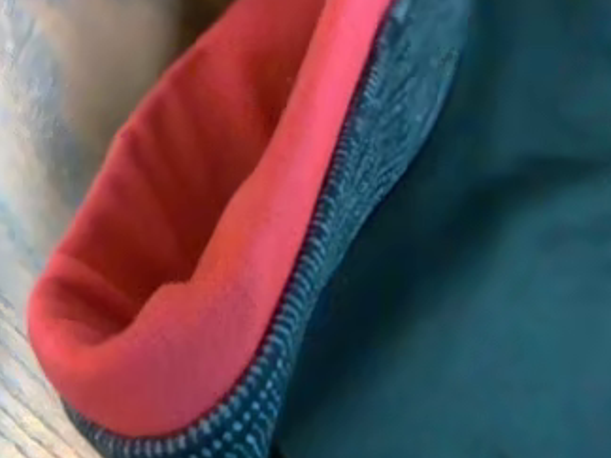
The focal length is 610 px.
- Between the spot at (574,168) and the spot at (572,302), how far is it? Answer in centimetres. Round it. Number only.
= 5
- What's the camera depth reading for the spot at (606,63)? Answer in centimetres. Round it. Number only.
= 22
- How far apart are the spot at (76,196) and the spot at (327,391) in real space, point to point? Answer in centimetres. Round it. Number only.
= 11
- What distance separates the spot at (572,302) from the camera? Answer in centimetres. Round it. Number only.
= 24
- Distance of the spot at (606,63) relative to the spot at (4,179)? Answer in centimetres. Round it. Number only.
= 19
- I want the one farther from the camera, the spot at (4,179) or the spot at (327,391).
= spot at (327,391)
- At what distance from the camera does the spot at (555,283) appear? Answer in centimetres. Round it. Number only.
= 23
